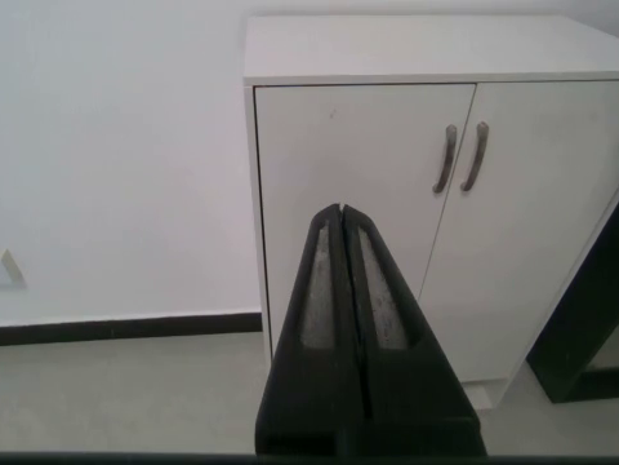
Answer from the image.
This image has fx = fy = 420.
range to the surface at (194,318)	1.00 metres.
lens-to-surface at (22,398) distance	0.91 metres.
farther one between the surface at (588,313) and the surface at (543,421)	The surface at (543,421).
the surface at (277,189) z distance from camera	0.48 metres.
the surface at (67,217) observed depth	0.80 metres.
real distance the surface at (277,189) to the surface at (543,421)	0.84 metres.
